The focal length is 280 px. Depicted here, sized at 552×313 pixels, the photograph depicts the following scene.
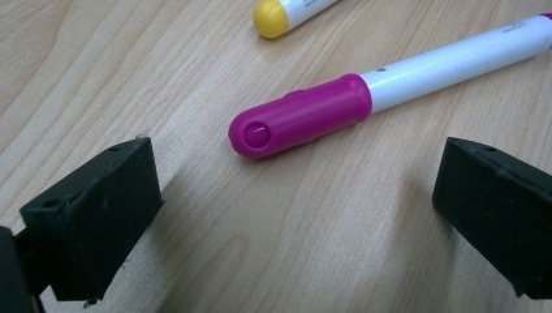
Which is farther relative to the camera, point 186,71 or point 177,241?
point 186,71

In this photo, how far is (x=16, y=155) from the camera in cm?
10.0

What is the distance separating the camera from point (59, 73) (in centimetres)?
11.3

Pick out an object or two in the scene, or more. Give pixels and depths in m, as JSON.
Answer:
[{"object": "magenta marker", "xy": [363, 98], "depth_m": 0.093}]

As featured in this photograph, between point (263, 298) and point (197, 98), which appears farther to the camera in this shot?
point (197, 98)

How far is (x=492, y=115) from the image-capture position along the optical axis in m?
0.108

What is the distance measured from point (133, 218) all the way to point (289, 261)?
0.047 m

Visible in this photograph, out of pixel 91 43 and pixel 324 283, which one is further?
pixel 91 43

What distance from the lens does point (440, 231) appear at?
92 mm

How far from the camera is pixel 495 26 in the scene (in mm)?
126

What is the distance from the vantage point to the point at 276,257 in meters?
0.088

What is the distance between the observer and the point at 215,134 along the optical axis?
10.4cm

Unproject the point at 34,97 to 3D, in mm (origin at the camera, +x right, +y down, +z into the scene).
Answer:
(-94, -23, 109)

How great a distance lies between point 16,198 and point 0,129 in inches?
1.17

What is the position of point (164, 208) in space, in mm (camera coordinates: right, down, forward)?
(-37, 17, 93)

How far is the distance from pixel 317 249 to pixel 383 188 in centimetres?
3.1

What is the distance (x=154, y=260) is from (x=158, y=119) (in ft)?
0.165

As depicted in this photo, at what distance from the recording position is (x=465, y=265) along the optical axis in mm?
88
